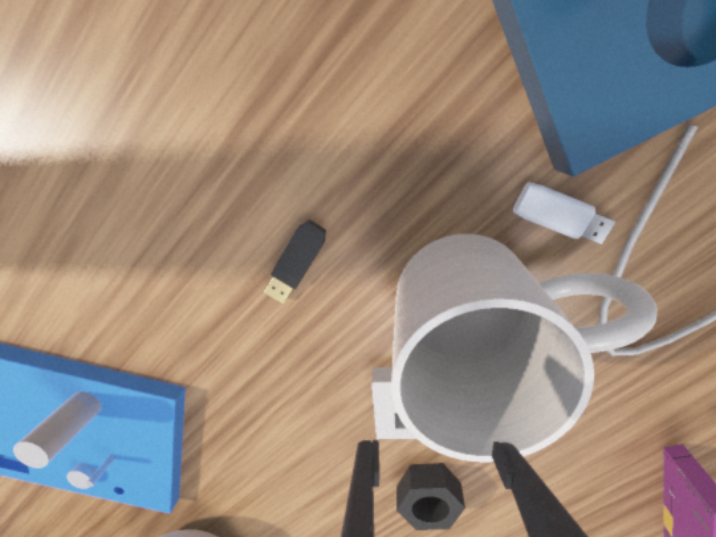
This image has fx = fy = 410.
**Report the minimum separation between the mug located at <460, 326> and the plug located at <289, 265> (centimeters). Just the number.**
4.4

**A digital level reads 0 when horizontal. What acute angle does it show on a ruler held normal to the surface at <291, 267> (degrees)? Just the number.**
90

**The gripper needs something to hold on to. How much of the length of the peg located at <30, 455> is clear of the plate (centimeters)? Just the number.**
4.3

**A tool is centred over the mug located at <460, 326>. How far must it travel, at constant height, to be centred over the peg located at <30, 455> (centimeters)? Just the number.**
23.7

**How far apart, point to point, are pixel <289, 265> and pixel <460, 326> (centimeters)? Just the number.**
9.6

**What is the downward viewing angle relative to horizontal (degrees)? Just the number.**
69

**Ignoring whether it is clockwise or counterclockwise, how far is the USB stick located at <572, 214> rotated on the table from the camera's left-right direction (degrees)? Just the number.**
20

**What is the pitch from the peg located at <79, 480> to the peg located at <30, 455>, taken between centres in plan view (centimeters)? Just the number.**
6.3

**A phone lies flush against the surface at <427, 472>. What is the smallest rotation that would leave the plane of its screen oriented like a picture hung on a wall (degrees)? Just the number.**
0

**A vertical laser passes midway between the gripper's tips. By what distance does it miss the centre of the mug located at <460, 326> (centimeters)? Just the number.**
2.2

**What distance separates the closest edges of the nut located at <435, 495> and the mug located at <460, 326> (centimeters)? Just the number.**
8.6

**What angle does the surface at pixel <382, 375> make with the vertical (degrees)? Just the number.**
1

